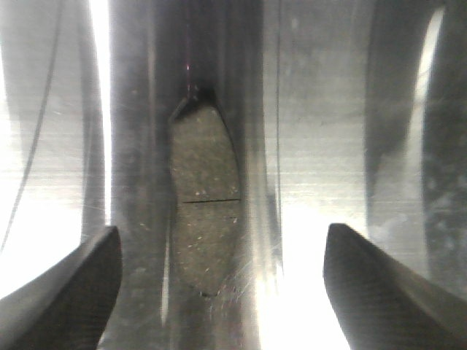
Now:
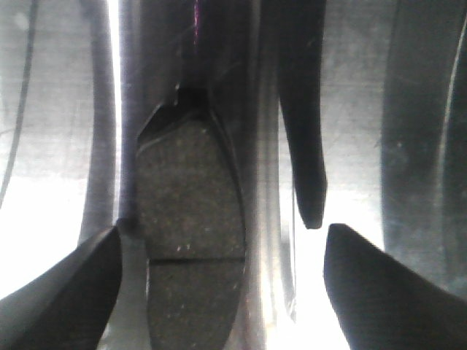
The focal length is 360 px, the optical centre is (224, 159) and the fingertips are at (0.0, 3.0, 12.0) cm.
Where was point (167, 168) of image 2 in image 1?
[191, 136]
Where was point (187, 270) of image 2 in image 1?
[203, 210]
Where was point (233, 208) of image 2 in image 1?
[232, 164]
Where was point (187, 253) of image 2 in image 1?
[203, 197]
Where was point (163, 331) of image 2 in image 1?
[185, 259]
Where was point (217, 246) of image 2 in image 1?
[222, 191]
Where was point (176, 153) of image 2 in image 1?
[197, 127]
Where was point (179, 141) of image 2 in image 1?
[198, 118]
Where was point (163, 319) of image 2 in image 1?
[186, 249]
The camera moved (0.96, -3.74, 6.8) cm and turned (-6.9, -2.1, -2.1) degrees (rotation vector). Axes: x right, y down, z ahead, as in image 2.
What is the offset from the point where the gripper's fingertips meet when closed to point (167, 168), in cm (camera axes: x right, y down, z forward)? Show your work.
Match in image 1: (191, 136)
Lens distortion: small
Without the rotation = (191, 136) rotated by (6.9, 2.1, 2.1) degrees = (206, 91)
Parallax in y = 91 - 168 = -77 px
Pixels from centre = 91 - 159 = -68 px
Depth = (focal length * move down - pixels from centre * move ahead) / parallax = (360 * (-3.74) - (-68) * 6.8) / (-77) = (-1346.4 - (-462.4)) / (-77) = -884 / (-77) = 11.5 cm
Right of the camera = (x - centre x) * depth / focal length = (167 - 224) * 11.5 / 360 = -1.8 cm
Down from the camera = (y - centre y) * depth / focal length = (168 - 159) * 11.5 / 360 = 0.3 cm
From the fingertips = (right, down, depth) - fingertips = (-1.8, 0.3, 11.5) - (0.0, 3.0, 12.0) = (-1.8, -2.7, -0.5) cm
Between the fingers? no
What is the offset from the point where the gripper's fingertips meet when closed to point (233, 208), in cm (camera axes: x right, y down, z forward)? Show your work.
Match in image 1: (232, 164)
Lens distortion: small
Without the rotation = (232, 164) rotated by (6.9, 2.1, 2.1) degrees = (246, 121)
Parallax in y = 121 - 208 = -87 px
Pixels from centre = 121 - 159 = -38 px
Depth = (focal length * move down - pixels from centre * move ahead) / parallax = (360 * (-3.74) - (-38) * 6.8) / (-87) = (-1346.4 - (-258.4)) / (-87) = -1088 / (-87) = 12.5 cm
Right of the camera = (x - centre x) * depth / focal length = (233 - 224) * 12.5 / 360 = 0.3 cm
Down from the camera = (y - centre y) * depth / focal length = (208 - 159) * 12.5 / 360 = 1.7 cm
From the fingertips = (right, down, depth) - fingertips = (0.3, 1.7, 12.5) - (0.0, 3.0, 12.0) = (0.3, -1.3, 0.5) cm
Between the fingers? maybe
